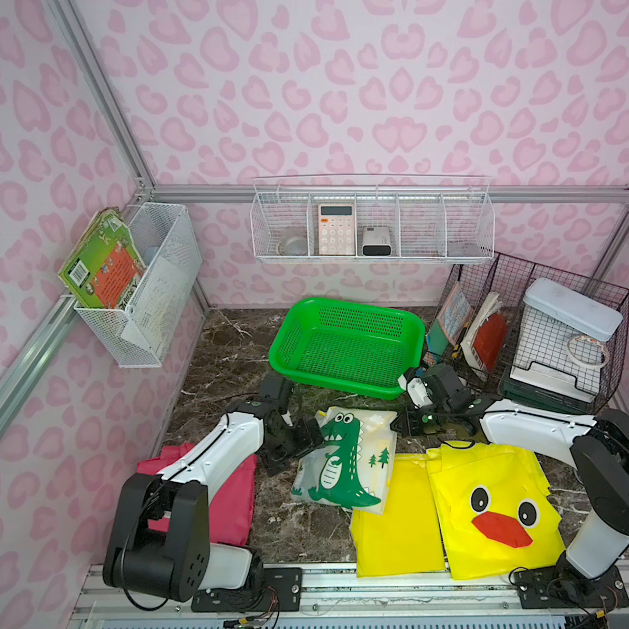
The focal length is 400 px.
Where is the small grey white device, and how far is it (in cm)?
(376, 242), 92.7 cm
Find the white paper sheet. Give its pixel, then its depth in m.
(153, 317), 0.837 m
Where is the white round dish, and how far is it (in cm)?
(295, 245), 94.5 cm
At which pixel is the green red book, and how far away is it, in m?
(107, 266), 0.739 m
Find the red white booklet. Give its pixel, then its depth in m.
(483, 346), 1.033 m
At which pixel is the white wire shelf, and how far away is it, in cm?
(317, 218), 95.0 cm
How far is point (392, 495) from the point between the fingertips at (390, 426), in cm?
14.6
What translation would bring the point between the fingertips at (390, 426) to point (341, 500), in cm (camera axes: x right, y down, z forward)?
-10.5, 13.9, -6.9
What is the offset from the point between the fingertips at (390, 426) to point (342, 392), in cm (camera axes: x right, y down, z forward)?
-12.1, -5.7, 14.0
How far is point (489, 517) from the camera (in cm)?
82.3
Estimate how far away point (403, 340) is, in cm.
111.5
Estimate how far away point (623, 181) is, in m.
0.967
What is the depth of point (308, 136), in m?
0.899
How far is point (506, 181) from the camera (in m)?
0.976
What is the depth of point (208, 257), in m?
1.137
